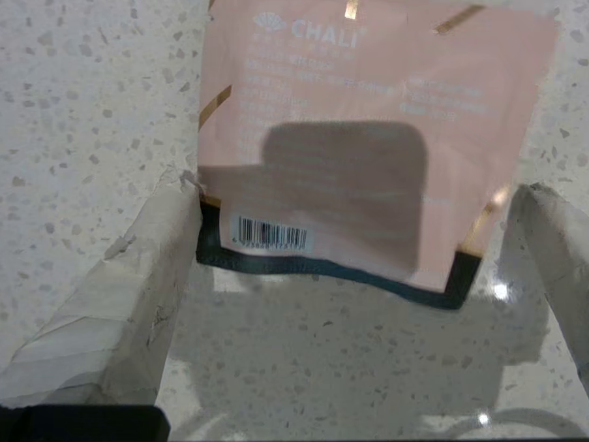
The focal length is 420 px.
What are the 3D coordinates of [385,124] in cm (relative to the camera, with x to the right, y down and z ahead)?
(2.4, -2.5, 10.6)

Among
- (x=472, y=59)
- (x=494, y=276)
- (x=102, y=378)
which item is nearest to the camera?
(x=102, y=378)

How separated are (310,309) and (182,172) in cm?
5.9

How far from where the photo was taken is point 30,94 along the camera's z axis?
0.12 metres

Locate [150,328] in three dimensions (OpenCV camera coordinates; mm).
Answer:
(-27, 21, 82)

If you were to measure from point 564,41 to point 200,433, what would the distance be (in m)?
0.18

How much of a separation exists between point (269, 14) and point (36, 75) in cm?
6.7

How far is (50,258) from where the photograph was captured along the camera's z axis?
0.14 meters

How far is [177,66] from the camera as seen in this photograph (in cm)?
11.6

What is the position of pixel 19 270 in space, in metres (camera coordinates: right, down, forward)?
(-0.090, 0.016, 0.144)

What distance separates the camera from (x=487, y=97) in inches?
4.00

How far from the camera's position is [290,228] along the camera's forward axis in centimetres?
11.8

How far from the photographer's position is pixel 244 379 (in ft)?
0.49

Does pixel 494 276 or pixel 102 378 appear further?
pixel 494 276

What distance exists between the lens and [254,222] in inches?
4.67

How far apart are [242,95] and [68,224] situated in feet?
0.24

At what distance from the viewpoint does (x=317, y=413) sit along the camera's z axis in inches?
6.02

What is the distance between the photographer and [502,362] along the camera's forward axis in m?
0.14

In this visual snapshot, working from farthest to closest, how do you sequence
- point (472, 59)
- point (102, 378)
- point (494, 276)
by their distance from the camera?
point (494, 276) → point (472, 59) → point (102, 378)

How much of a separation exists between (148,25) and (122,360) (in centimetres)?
8.5

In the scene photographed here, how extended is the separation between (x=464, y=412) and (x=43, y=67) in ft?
0.57

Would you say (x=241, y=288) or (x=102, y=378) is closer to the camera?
(x=102, y=378)

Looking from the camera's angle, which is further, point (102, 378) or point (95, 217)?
point (95, 217)
